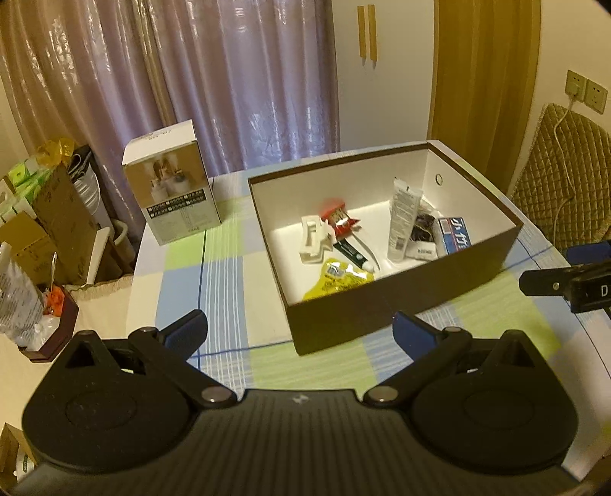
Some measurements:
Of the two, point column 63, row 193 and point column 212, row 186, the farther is point column 63, row 193.
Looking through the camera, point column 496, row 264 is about 35.2 cm away.
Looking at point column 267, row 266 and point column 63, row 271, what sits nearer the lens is point column 267, row 266.
